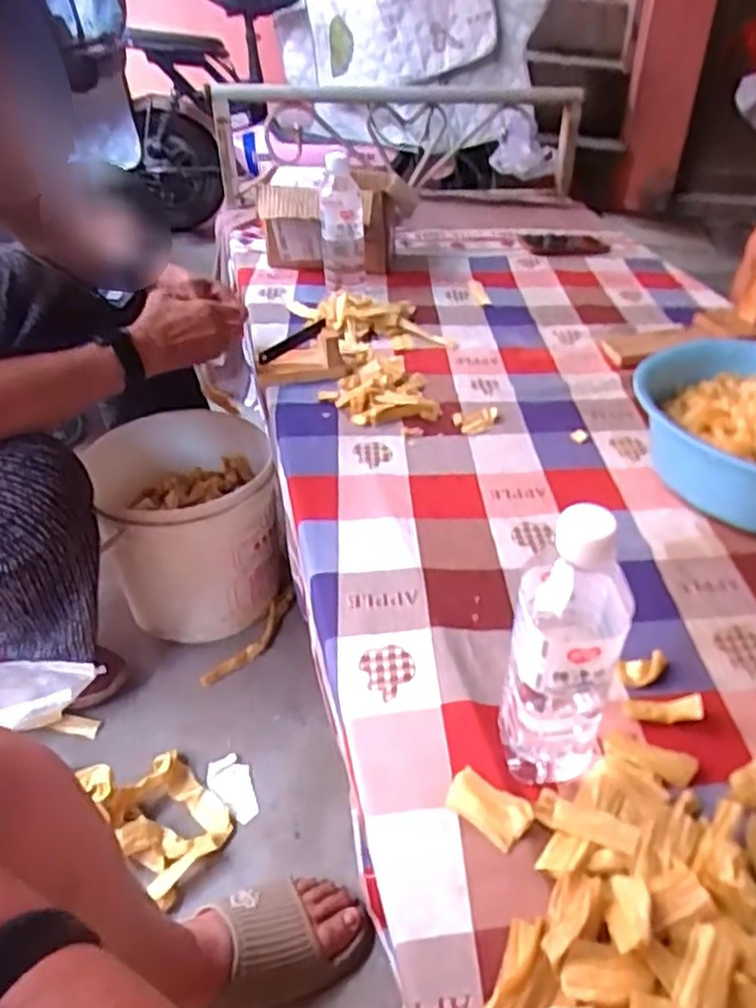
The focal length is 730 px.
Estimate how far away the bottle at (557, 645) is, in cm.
45.6
